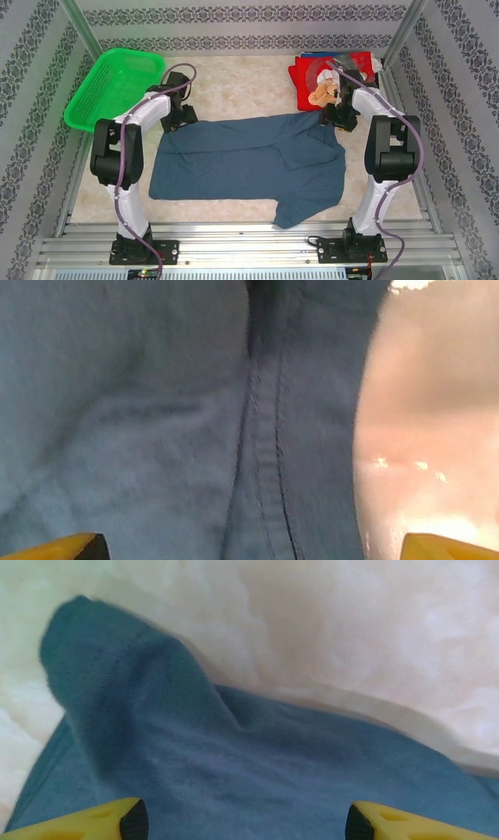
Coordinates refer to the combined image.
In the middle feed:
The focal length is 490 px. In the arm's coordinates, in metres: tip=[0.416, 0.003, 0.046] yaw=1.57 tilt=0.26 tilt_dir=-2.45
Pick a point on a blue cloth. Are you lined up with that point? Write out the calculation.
Blue cloth: at (42, 394)
Where the gripper would land: (274, 479)
Gap right in the picture ≈ -0.044 m
Gap up in the picture ≈ 0.029 m
Picture right, in the arm's axes = (cos(yaw), sin(yaw)) = (cos(1.57), sin(1.57)) = (0.001, 1.000)
Picture up, in the arm's axes = (-sin(yaw), cos(yaw)) = (-1.000, 0.001)
Move = gap right × picture right + gap up × picture up = -0.044 × (0.001, 1.000) + 0.029 × (-1.000, 0.001) = (-0.029, -0.044) m
Target = tip + move = (0.416, 0.003) + (-0.029, -0.044) = (0.387, -0.041) m
Distance to move = √((-0.029)² + (-0.044)²) = 0.053 m
Lined up (within 0.02 m)? 0.053 ≥ 0.02, so no
